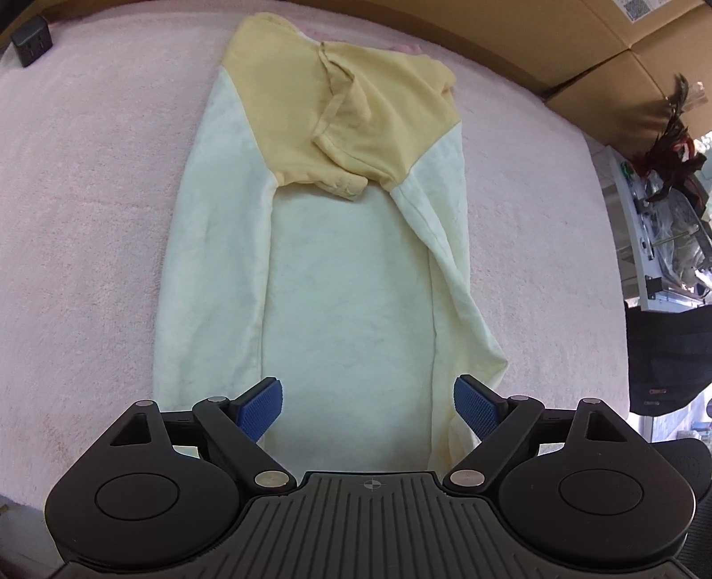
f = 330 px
<question>Quick one: depth of the point at (327, 304)?</question>
<answer>197 millimetres</answer>
<question>What depth would a depth sensor at the camera report for the point at (410, 105)?</question>
<answer>243 millimetres</answer>
<question>Of the point at (538, 196) and the point at (645, 351), which one is farther from the camera?</question>
<answer>The point at (645, 351)</answer>
<question>Find the difference in distance from the camera, the point at (100, 173) versus the point at (271, 468).</question>
<answer>89 millimetres</answer>
<question>depth from camera for the point at (366, 398)</question>
<answer>195 millimetres</answer>
<question>distance from the point at (100, 173) to the point at (327, 304)?</question>
<answer>180 millimetres</answer>
